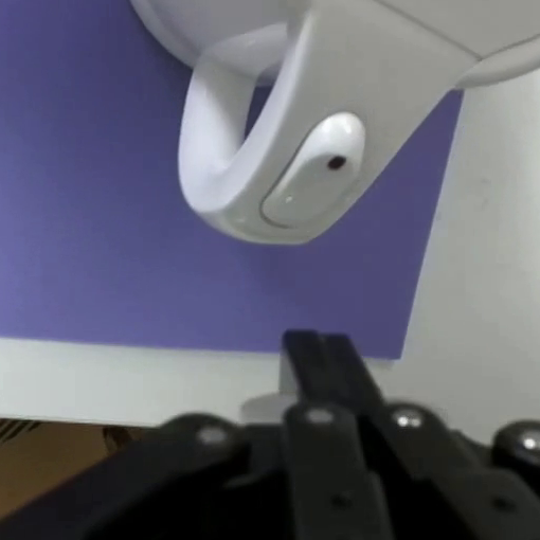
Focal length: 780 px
Input: Suppose a fan blew on the kettle from the side that faces away from the centre of the picture. Which way would it get pushed, left or right?
(a) right (b) left
Output: b
Input: If y coordinates were measured upward from the bottom edge of the photo, which of the white switch or the kettle would have the larger y?
(a) the white switch (b) the kettle
Output: b
